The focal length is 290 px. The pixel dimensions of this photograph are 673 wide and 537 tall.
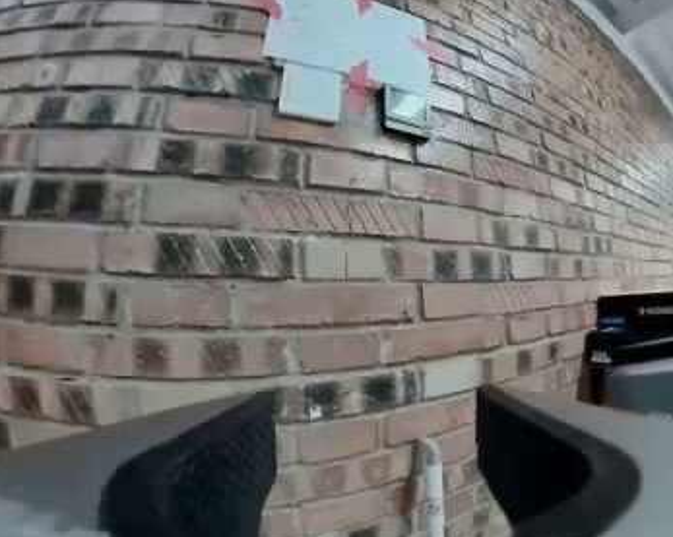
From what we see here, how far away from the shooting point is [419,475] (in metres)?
0.394

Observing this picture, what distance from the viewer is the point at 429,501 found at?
0.355 metres

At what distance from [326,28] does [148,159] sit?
0.354 m

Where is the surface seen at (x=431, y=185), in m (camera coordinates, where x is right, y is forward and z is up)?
(0.150, 0.436, 0.133)

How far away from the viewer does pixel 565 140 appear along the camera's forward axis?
575 mm

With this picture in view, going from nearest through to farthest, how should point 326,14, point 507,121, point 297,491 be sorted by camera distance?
point 297,491 < point 326,14 < point 507,121

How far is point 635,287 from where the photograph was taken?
649 mm

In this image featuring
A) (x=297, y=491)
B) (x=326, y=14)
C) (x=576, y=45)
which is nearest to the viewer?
(x=297, y=491)

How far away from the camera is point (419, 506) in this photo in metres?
0.389

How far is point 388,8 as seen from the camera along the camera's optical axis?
1.459ft

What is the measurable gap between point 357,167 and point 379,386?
0.308m

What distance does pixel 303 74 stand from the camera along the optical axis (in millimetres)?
383

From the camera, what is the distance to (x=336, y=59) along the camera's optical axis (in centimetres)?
40.4

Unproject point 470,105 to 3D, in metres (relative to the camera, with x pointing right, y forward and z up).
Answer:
(0.256, 0.480, 0.317)

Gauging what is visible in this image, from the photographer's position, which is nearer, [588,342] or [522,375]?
[522,375]

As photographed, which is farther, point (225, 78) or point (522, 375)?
point (522, 375)

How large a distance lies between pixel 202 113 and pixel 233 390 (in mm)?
352

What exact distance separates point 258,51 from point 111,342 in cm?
43.7

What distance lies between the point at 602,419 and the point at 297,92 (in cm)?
45.4

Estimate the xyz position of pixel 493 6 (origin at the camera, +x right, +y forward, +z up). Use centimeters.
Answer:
(41.6, 55.2, 72.1)

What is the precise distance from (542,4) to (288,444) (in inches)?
56.96

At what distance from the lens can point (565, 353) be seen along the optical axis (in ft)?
1.677

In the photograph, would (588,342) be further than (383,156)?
Yes
